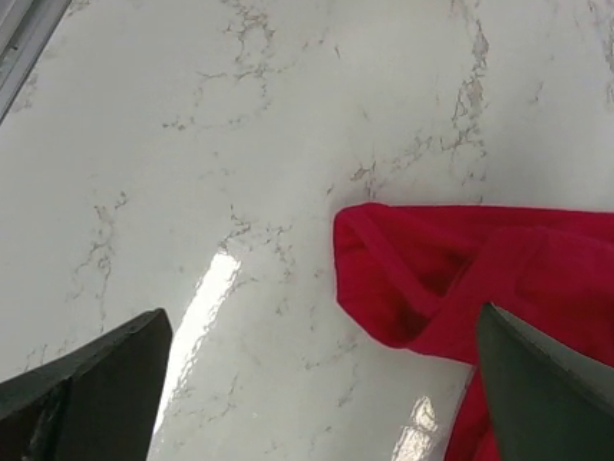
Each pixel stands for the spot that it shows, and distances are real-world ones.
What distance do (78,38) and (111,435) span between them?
12.82 inches

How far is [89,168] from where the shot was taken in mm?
361

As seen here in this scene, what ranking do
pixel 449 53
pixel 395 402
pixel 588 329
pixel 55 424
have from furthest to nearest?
pixel 449 53, pixel 395 402, pixel 588 329, pixel 55 424

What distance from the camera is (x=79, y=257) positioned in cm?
35.5

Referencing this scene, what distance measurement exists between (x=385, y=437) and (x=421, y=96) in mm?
223

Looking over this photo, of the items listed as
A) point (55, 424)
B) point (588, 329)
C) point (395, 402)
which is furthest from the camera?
point (395, 402)

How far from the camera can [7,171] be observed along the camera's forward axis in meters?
0.359

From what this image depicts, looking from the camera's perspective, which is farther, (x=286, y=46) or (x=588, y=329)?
(x=286, y=46)

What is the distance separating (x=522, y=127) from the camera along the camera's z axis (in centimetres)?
37.7

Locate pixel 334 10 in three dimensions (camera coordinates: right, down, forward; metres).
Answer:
(0.019, -0.146, 0.379)

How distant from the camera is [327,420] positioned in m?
0.352

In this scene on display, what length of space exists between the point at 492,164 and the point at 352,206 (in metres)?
0.102

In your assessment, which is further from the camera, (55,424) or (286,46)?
(286,46)

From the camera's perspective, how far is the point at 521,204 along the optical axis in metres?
0.371

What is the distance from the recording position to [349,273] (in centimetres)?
35.1

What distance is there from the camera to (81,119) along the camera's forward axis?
0.364 metres

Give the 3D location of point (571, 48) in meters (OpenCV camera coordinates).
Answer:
(0.182, -0.125, 0.384)

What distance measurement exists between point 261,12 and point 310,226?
145 mm

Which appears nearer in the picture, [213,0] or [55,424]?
[55,424]

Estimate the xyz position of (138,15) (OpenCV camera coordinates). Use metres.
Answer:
(-0.109, -0.139, 0.373)

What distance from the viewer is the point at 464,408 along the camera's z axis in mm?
352

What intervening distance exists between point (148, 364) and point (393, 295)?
0.750 feet

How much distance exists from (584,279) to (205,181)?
24.0 cm
